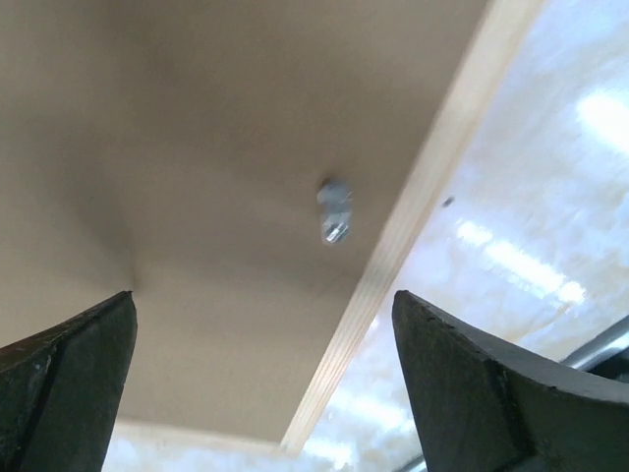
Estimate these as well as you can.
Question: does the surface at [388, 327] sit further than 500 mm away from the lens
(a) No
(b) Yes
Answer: a

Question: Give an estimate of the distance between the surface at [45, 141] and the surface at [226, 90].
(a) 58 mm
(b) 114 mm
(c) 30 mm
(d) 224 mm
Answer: a

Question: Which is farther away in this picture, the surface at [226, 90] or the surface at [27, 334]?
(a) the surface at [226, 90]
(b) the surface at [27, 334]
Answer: b

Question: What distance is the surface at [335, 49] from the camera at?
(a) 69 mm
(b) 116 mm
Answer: b

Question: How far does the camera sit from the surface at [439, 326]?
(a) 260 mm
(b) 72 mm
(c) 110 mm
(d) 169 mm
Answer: c

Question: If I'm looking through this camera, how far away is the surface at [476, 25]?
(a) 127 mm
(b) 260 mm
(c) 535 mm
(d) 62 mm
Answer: a

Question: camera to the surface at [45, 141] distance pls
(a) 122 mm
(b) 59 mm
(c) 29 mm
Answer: a

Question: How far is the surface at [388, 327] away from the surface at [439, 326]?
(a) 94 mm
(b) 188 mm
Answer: a

